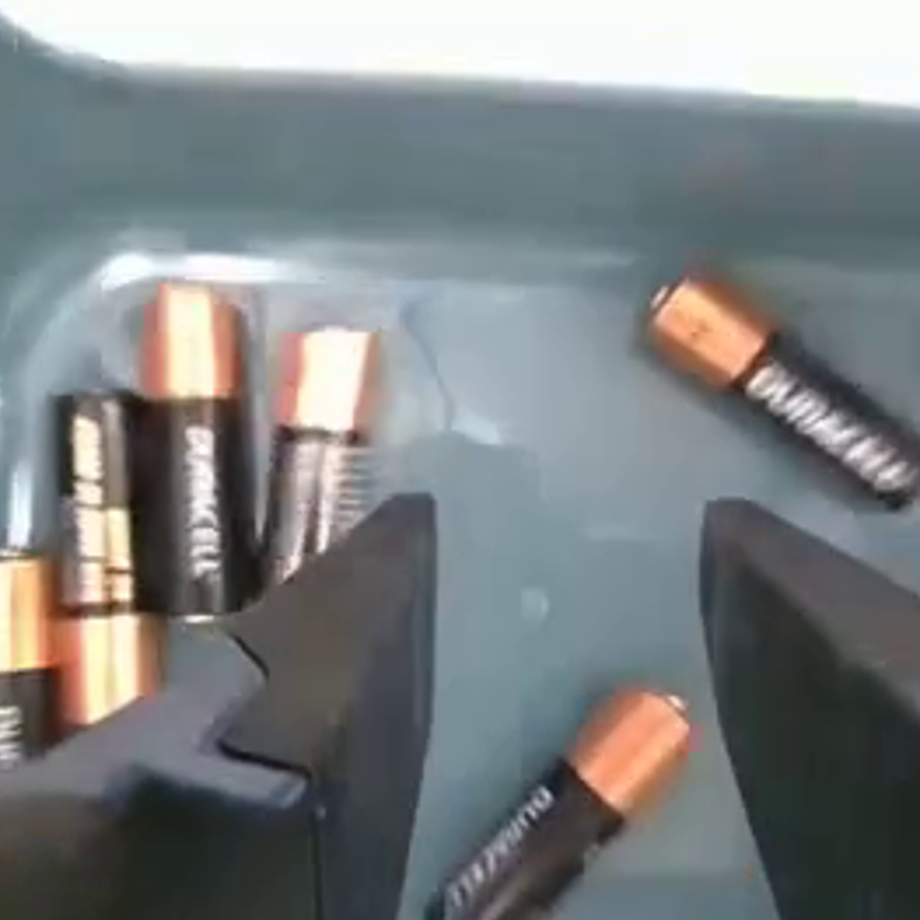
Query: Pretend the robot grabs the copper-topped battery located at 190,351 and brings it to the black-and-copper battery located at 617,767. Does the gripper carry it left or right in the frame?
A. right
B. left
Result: A
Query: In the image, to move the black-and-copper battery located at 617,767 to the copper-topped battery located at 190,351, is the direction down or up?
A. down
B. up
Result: B
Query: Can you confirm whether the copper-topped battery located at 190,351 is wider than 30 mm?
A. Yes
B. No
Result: B
